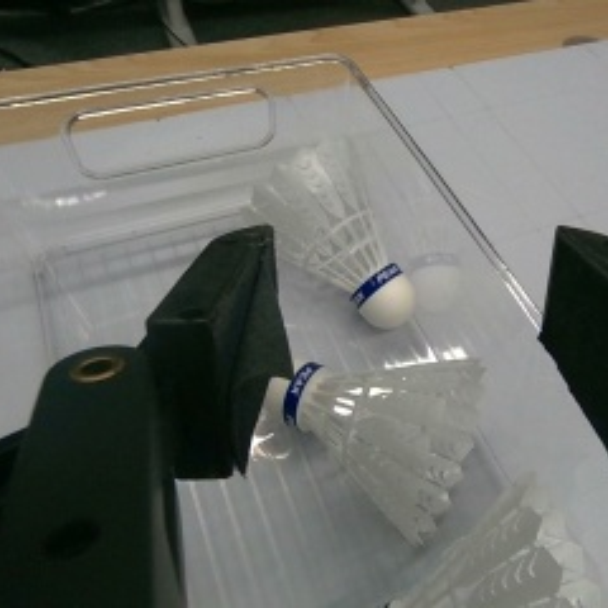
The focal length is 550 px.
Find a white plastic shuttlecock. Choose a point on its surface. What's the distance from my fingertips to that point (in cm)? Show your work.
Where the fingertips would meet: pixel (410, 280), depth ≈ 10.8 cm
White plastic shuttlecock: pixel (391, 419), depth ≈ 17.2 cm
Ahead = object depth - fingertip depth = 17.2 - 10.8 = 6.4 cm
Right of the fingertips ≈ -0.3 cm
Down from the fingertips ≈ 4.0 cm
Distance = sqrt(ahead^2 + right^2 + down^2) = sqrt(6.4^2 + (-0.3)^2 + 4.0^2) = 7.6 cm
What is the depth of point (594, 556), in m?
0.207
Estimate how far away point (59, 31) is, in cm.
142.7
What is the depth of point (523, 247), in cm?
29.6
